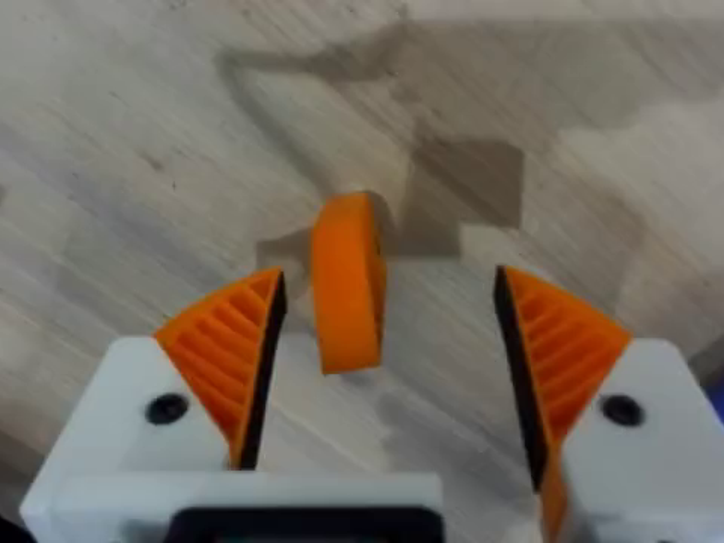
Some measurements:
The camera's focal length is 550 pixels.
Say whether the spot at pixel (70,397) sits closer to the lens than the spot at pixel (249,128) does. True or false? false
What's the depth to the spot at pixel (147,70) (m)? Roughly 0.238 meters.
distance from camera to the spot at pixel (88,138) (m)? About 0.249 meters.
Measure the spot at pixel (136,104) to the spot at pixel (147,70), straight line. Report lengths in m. I get 0.016 meters.
